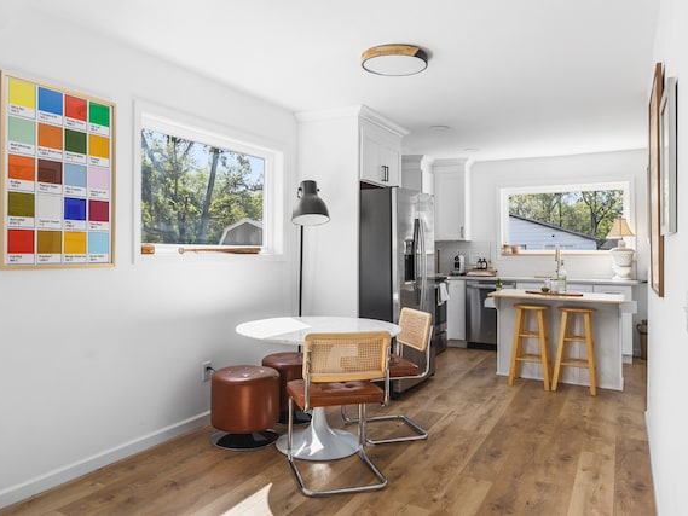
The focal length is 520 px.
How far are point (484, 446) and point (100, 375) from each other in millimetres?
2338

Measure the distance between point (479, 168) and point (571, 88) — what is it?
3227 millimetres

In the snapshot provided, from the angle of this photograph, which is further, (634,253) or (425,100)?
(634,253)

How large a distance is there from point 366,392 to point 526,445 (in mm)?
1205

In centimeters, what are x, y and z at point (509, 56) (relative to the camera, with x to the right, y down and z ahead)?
(103, -126, 326)

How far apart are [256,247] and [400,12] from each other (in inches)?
88.9

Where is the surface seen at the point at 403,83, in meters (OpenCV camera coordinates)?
(0.43, -1.26, 3.77)

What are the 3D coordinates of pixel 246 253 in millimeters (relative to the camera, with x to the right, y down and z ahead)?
(-776, -38, 4084)

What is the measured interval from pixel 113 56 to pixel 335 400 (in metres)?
2.33

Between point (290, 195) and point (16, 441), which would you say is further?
point (290, 195)

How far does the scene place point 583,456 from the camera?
10.3 feet

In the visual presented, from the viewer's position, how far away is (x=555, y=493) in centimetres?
265

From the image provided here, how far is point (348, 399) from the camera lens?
9.03 feet

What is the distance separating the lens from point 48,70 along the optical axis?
104 inches

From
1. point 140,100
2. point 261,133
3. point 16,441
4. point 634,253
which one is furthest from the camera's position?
point 634,253

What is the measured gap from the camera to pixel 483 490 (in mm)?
2669

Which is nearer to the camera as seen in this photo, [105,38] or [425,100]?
[105,38]

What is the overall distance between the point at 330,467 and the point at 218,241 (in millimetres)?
1890

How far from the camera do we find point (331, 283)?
14.6 feet

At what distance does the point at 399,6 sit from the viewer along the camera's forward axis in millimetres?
2596

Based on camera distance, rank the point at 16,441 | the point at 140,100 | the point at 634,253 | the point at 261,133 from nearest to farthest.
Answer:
the point at 16,441, the point at 140,100, the point at 261,133, the point at 634,253

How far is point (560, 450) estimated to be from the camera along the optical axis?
127 inches

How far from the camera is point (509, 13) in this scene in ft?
8.80
